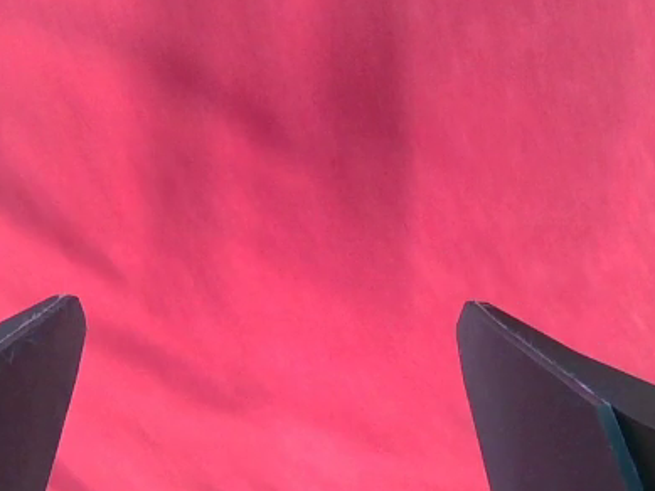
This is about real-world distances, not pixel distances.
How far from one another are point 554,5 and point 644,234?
81 millimetres

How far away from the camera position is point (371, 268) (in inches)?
9.21

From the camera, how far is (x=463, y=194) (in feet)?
0.737

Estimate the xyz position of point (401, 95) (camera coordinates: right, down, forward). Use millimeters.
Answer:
(24, -49, 215)

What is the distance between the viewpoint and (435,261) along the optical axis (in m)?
0.232

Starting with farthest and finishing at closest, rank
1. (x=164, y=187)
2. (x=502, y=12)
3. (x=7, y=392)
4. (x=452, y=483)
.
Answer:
(x=452, y=483) > (x=164, y=187) > (x=502, y=12) > (x=7, y=392)

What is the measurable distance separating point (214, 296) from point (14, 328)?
0.127 meters

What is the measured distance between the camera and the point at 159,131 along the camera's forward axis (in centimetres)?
22.1

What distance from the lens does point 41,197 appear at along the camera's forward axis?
0.754 ft

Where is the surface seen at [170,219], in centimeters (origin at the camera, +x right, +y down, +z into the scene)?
(-5.6, -0.9, 23.1)

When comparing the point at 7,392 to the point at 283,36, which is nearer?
the point at 7,392

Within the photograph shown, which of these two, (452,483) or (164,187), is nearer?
(164,187)

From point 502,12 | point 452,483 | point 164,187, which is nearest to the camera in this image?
point 502,12

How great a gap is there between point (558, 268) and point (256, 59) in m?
0.124

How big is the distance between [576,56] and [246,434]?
17.9 cm

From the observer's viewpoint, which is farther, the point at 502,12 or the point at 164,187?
the point at 164,187

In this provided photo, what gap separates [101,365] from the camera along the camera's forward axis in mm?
250

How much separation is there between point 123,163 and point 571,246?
0.156 meters

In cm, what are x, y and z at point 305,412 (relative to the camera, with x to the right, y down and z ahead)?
(-0.9, 6.4, 25.3)

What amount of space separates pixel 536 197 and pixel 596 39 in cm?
5.2

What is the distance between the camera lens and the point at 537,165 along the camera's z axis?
221mm

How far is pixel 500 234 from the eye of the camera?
9.00 inches

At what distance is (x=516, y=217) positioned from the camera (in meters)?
0.226
